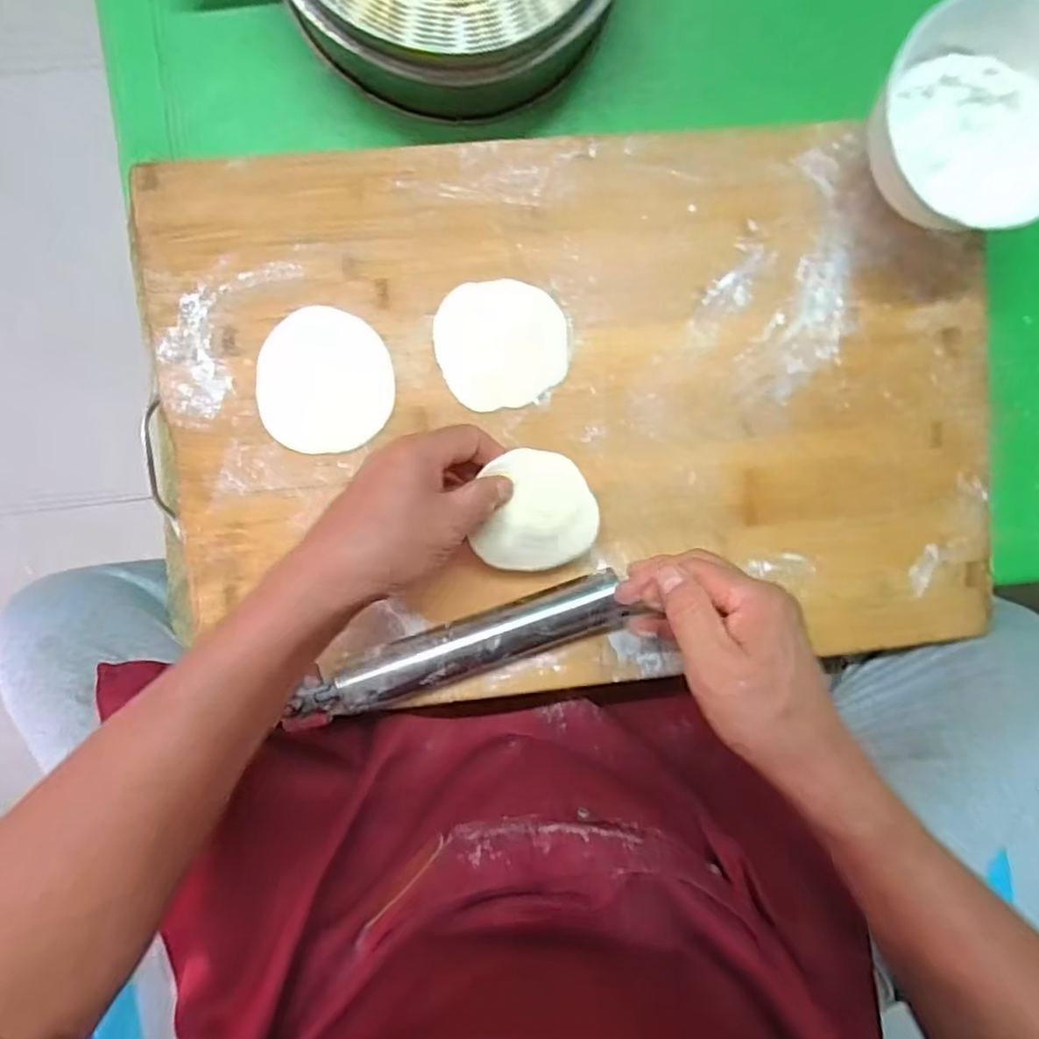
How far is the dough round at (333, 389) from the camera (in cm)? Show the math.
Edge pixels: (324, 306), (324, 455)
Physical size ≈ 10.2 cm
Size in pixels = 455 - 306 = 149 px
Focal length ≈ 640 px
Depth = focal length × physical size / size in pixels = 640 × 10.2 / 149 = 43.8 cm
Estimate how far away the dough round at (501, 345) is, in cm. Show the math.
Edge pixels: (433, 345), (570, 345)
Physical size ≈ 9.6 cm
Size in pixels = 570 - 433 = 137 px
Depth = focal length × physical size / size in pixels = 640 × 9.6 / 137 = 44.8 cm
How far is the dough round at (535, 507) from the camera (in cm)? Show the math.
Edge pixels: (470, 536), (597, 536)
Physical size ≈ 8.3 cm
Size in pixels = 597 - 470 = 127 px
Depth = focal length × physical size / size in pixels = 640 × 8.3 / 127 = 41.8 cm
